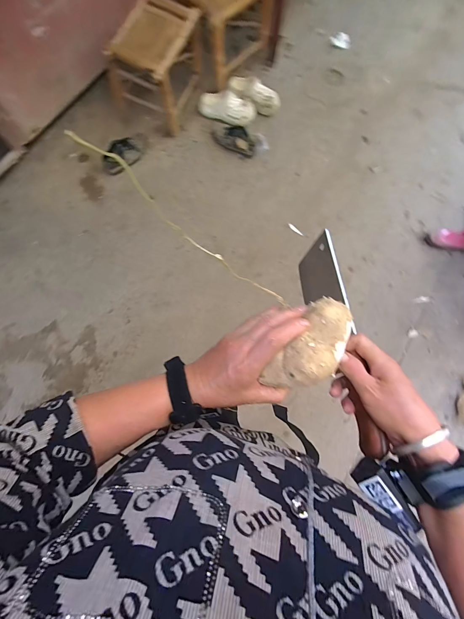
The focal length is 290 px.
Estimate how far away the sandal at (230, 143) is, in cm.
137.2
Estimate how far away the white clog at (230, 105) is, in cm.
135.4
